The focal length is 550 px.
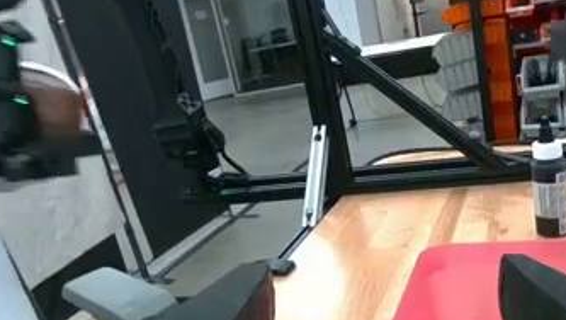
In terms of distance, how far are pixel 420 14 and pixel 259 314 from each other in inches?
146.99

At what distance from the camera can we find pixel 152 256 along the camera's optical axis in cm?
206.9

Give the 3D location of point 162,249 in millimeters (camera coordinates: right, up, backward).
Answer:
(-451, -340, -2126)

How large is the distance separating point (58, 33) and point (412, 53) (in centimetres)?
131.7

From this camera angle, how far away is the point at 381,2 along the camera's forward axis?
362.5 centimetres

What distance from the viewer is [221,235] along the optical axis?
2.523 meters

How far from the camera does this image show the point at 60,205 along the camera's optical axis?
1791 millimetres

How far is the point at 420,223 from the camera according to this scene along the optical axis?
62.1 cm

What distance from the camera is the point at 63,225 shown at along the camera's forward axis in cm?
180.2

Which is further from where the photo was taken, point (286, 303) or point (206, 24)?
point (206, 24)

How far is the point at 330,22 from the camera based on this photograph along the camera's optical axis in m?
0.699

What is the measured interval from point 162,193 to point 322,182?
4.951 ft

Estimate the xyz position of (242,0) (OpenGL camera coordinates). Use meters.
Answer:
(-0.273, 1.109, -3.935)

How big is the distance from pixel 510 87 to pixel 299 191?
4.940ft

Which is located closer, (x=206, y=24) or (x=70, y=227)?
(x=70, y=227)

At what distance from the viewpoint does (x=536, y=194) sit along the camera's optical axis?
498 mm

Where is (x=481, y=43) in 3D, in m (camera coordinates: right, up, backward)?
(0.739, 0.432, -1.990)

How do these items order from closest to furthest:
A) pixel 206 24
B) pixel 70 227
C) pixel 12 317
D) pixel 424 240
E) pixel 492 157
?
pixel 12 317, pixel 424 240, pixel 492 157, pixel 70 227, pixel 206 24

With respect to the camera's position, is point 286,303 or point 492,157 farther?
point 492,157

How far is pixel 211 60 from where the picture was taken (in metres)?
4.043

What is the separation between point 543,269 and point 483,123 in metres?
2.127

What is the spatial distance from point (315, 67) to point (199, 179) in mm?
258

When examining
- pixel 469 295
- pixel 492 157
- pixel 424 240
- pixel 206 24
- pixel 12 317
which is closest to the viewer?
pixel 469 295
